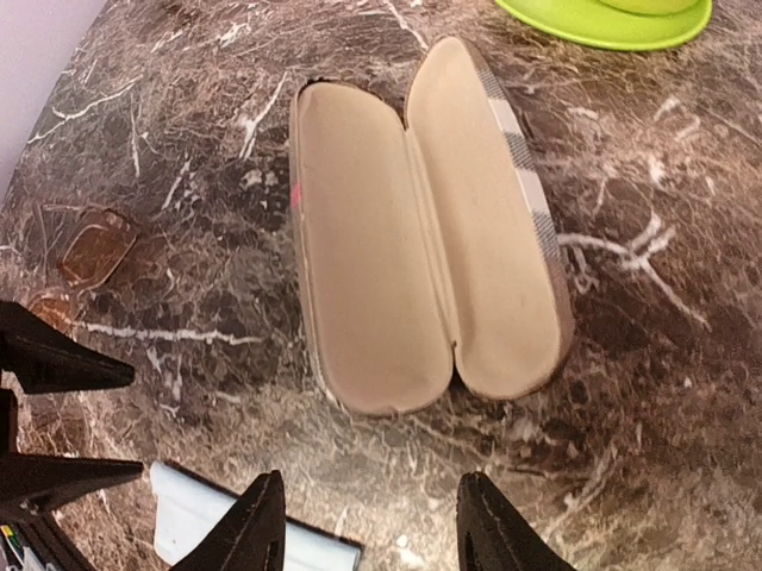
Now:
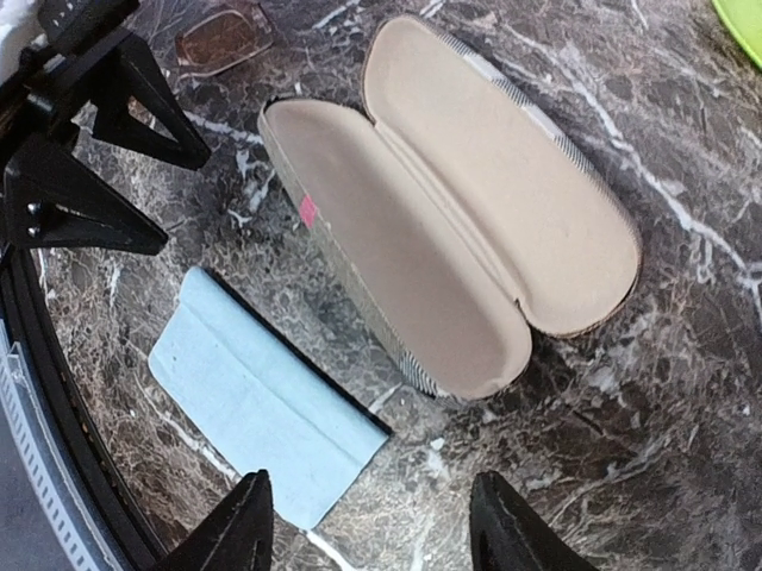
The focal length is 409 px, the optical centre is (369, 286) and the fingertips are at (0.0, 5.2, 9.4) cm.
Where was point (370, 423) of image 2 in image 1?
[339, 544]
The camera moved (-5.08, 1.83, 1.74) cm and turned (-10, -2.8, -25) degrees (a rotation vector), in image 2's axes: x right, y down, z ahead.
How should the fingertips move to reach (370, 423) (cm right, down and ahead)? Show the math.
In image 1: (339, 544)
Lens distortion: too large to triangulate
Depth by eye ~ 17.3 cm
Right of the camera ~ 0.0 cm
Down from the camera ~ 6.0 cm
From the fingertips = (right, down, depth) - fingertips = (0.0, 6.0, 17.3) - (0.0, 5.2, 9.4) = (0.0, 0.8, 7.9) cm
Between the fingers? no
